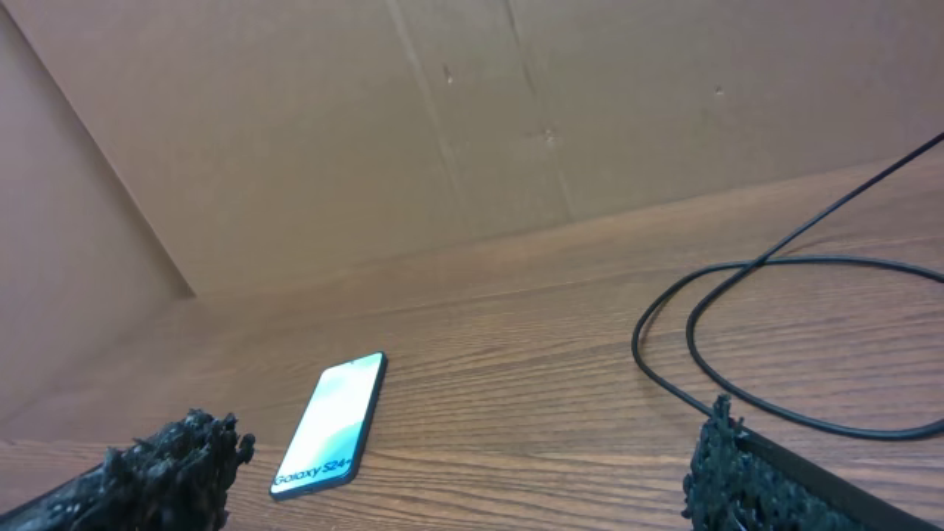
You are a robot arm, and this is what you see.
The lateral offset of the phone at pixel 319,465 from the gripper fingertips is 12.1 centimetres to the left.
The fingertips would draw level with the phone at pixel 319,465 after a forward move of 20.9 centimetres.
